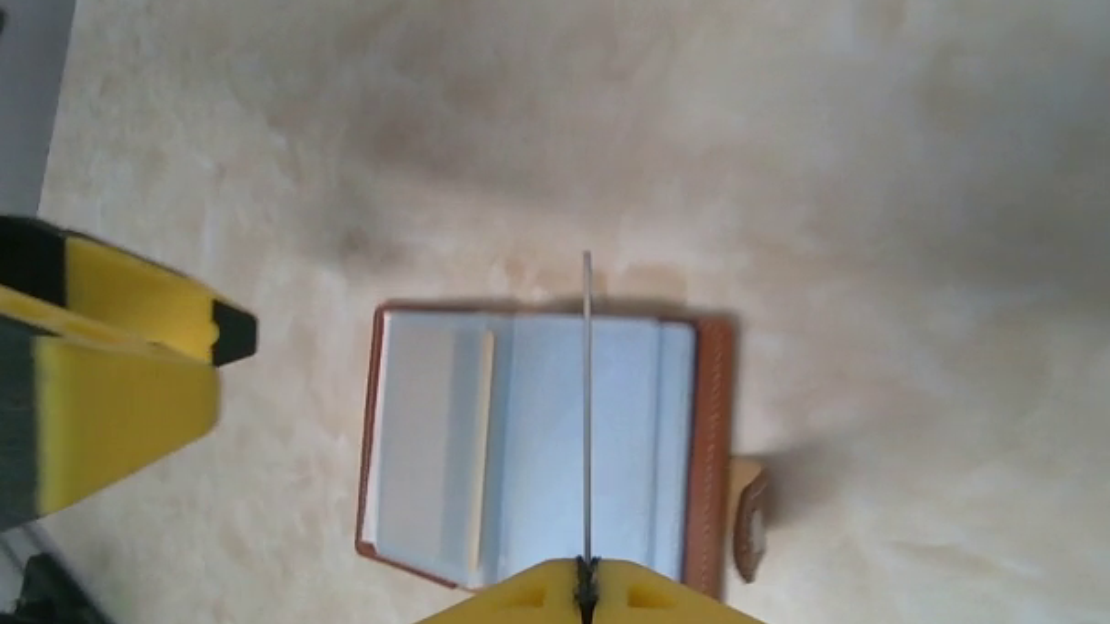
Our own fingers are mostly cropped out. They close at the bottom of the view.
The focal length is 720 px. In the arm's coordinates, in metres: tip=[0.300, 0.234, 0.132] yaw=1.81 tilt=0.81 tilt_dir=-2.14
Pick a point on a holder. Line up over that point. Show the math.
Holder: pixel (540, 449)
Spot straight below the gripper: (852, 495)
Offset right in the picture ~ -0.098 m
Offset up in the picture ~ 0.008 m
Picture right, in the arm's axes = (cos(yaw), sin(yaw)) = (cos(1.81), sin(1.81)) = (-0.237, 0.972)
Picture up, in the arm's axes = (-sin(yaw), cos(yaw)) = (-0.972, -0.237)
Move = offset right * picture right + offset up * picture up = -0.098 * (-0.237, 0.972) + 0.008 * (-0.972, -0.237) = (0.015, -0.097) m
Goal = tip + move = (0.300, 0.234) + (0.015, -0.097) = (0.315, 0.137) m
Distance to move = sqrt(0.015**2 + (-0.097)**2) = 0.098 m
Lined up to begin with (within 0.02 m)? 0.098 >= 0.02, so no
